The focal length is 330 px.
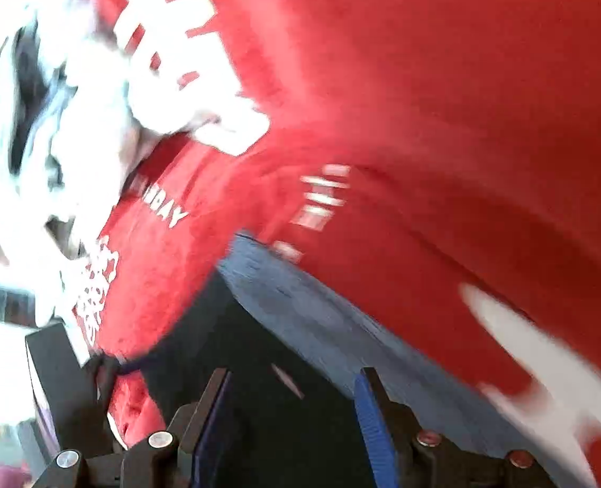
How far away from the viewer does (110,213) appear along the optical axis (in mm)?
505

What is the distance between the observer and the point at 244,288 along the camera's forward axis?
0.27 meters

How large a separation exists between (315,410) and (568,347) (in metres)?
0.16

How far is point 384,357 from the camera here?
189 millimetres

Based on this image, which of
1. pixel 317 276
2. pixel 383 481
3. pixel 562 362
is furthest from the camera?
pixel 317 276

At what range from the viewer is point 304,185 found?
295mm

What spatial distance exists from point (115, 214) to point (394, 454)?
559 mm

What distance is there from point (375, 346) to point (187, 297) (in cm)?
23.1

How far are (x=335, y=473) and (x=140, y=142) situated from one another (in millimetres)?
512

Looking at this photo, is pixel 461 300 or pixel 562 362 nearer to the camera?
pixel 562 362

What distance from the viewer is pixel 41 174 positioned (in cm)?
40.6

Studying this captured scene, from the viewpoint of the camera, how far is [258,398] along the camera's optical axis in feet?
0.71

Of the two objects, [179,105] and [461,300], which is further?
[179,105]

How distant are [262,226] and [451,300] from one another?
0.635ft

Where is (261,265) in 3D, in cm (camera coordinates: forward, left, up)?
(27.7, 3.3, -1.8)

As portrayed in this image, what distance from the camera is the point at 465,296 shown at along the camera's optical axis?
0.18 m

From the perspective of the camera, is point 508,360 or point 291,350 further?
point 291,350

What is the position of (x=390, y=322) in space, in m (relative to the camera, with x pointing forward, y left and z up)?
(0.203, -0.059, -0.050)

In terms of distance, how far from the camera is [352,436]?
0.551 feet

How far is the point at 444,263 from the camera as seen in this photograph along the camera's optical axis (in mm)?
195

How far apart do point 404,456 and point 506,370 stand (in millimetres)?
125

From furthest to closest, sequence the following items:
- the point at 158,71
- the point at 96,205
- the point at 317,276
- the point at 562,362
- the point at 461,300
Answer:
the point at 96,205
the point at 158,71
the point at 317,276
the point at 461,300
the point at 562,362

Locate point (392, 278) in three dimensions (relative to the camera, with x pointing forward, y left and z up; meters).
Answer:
(0.215, -0.062, -0.023)
